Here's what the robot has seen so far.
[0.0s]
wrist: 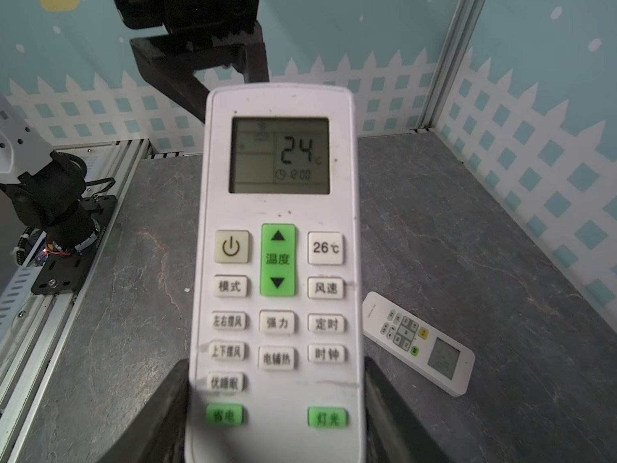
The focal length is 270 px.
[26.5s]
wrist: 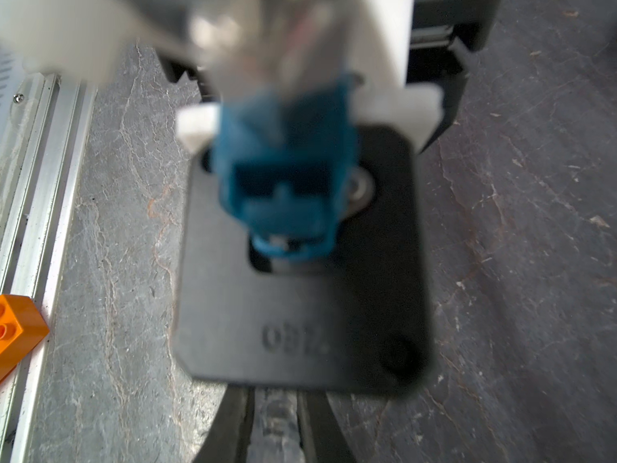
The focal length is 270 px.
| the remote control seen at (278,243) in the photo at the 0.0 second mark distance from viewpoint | 87 mm |
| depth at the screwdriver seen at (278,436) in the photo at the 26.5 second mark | 67 mm |
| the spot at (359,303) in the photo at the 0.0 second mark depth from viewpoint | 90 mm |
